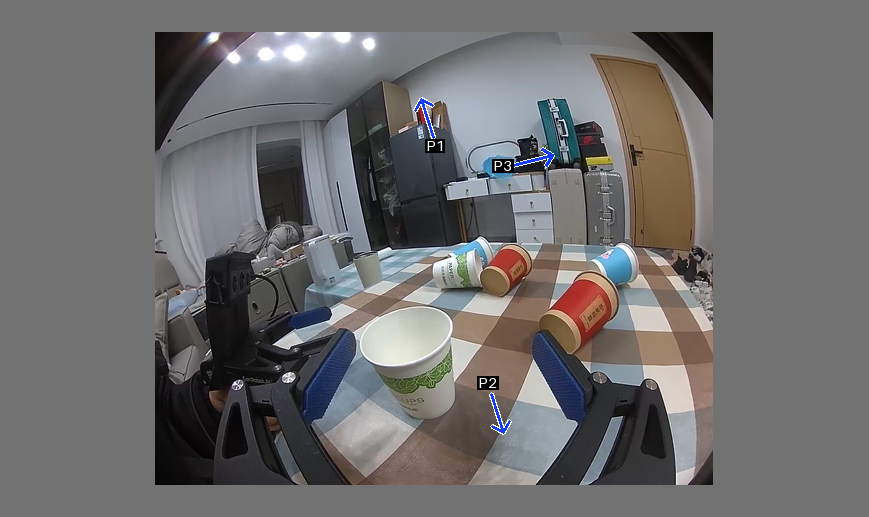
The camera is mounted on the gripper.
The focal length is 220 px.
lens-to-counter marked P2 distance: 125 mm
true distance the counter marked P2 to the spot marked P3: 1956 mm
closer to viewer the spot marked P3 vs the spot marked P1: the spot marked P3
